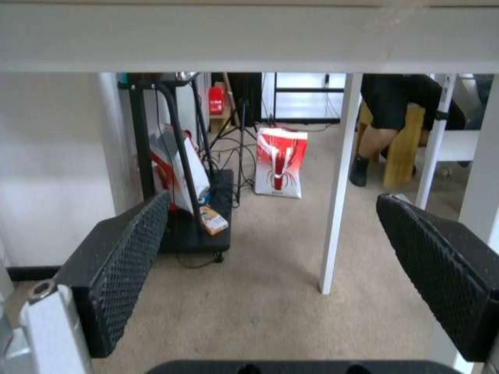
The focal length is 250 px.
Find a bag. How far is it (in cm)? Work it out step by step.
Location: (281, 148)
Endpoints: (256, 159), (300, 164)
Size in the image = √((300 − 256)² + (164 − 159)²) = 44 px
Physical size ≈ 26.1 cm
Depth = focal length × physical size / size in the image = 250 × 26.1 / 44 = 148.3 cm
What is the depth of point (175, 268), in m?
1.068
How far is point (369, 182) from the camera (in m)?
1.762
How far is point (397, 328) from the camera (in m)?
0.845
